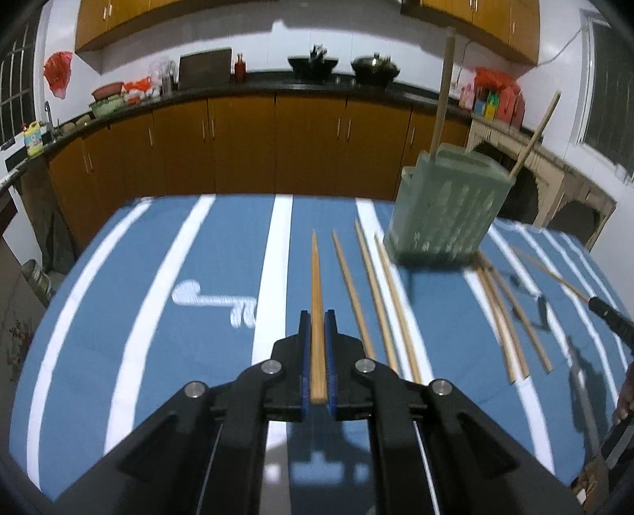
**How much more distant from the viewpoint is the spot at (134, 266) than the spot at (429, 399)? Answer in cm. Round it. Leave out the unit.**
20

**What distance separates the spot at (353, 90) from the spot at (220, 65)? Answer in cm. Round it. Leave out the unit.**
103

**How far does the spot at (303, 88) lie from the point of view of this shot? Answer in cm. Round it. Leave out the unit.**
107

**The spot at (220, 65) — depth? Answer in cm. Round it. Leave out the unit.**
129

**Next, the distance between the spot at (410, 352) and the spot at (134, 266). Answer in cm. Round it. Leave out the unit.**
33

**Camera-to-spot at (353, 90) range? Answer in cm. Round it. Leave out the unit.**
109

